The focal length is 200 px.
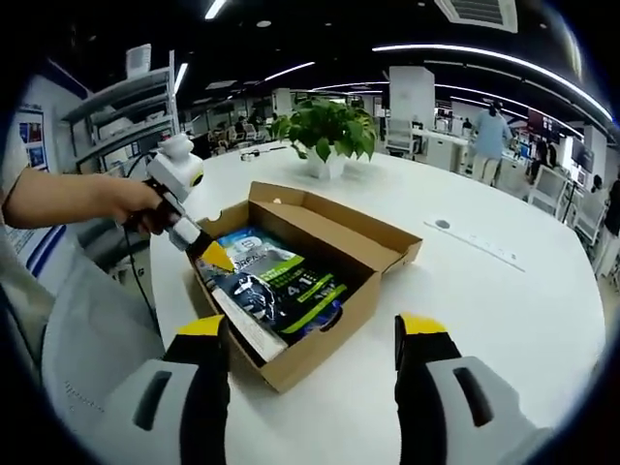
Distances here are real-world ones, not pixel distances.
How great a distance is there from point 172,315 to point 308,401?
247mm

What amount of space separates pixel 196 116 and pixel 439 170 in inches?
260.83

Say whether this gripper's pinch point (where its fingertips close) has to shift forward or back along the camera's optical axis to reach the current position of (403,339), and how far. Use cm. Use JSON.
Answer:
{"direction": "back", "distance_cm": 5.1}

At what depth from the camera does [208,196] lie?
2.271 feet

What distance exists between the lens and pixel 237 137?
4811 mm

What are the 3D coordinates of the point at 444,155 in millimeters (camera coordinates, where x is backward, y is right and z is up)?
(-2377, 1938, 1072)

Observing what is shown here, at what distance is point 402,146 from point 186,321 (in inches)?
134.72

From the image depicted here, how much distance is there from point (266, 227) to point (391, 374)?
0.305 m

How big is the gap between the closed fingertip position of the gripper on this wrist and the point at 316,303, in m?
0.083

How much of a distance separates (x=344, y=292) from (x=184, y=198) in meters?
0.254

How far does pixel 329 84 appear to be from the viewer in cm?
522.3

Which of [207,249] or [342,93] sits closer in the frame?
[207,249]

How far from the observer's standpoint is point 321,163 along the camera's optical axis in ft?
2.295

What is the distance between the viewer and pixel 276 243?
0.342 m

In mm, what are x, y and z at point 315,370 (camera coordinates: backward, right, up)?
(-194, 5, -162)

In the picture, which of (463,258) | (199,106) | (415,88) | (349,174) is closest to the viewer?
(463,258)

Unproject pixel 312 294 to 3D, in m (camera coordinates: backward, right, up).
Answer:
(-0.220, 0.002, -0.072)

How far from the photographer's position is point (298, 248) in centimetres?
30.5

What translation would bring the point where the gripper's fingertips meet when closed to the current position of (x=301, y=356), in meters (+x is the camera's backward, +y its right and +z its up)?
(-0.026, -0.019, -0.055)

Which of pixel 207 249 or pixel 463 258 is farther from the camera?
pixel 463 258

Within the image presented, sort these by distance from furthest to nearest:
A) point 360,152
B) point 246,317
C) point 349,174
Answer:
point 349,174, point 360,152, point 246,317

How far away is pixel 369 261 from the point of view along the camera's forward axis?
231 millimetres

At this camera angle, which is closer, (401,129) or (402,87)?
(401,129)

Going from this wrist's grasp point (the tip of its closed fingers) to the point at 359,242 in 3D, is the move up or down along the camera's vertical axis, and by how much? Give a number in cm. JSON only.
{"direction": "up", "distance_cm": 3.3}

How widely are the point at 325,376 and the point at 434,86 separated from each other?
6.612m

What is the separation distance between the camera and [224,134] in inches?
186.36

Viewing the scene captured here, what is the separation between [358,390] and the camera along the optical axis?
166mm
